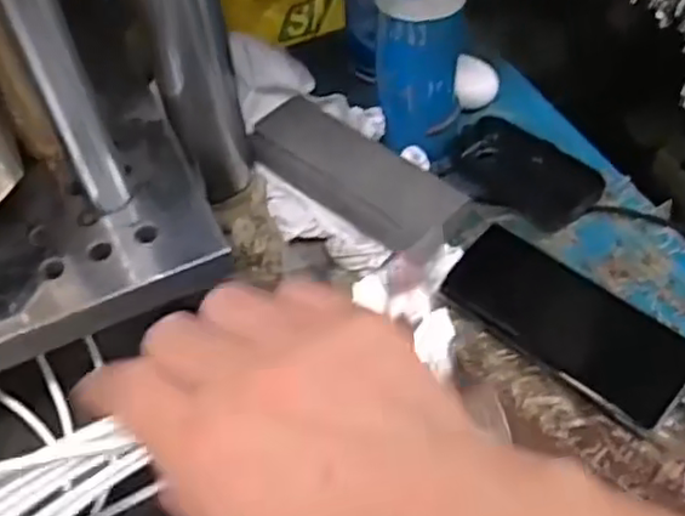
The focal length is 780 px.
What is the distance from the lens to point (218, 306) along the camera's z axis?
0.880 ft

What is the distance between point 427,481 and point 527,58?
1645 millimetres

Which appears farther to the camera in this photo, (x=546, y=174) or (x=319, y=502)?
(x=546, y=174)

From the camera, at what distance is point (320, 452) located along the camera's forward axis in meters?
0.216

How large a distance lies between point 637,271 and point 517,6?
1311 millimetres

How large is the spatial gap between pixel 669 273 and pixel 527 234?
96 mm

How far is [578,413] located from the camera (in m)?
0.465

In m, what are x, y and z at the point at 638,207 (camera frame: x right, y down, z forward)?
(0.212, -0.036, 0.558)

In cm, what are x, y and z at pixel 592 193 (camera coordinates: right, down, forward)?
(17.2, -4.4, 53.6)

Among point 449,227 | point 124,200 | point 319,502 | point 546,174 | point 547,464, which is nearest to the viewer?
point 319,502

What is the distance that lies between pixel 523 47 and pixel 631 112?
0.934 feet

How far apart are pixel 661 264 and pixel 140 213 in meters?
0.338

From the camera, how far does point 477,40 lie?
1699mm

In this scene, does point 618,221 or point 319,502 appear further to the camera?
point 618,221

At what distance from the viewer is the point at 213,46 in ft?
1.496

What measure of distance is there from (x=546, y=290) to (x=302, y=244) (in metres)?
0.317

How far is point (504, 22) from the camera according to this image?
5.593 ft

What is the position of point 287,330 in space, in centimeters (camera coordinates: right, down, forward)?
(-1.7, 2.2, 24.1)

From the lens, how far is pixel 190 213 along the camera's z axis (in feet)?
1.421

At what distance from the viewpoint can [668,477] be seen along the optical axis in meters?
0.438

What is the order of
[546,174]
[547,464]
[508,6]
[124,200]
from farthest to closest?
[508,6] > [546,174] > [124,200] > [547,464]

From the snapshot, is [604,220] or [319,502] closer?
[319,502]

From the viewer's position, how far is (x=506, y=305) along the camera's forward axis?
2.556ft
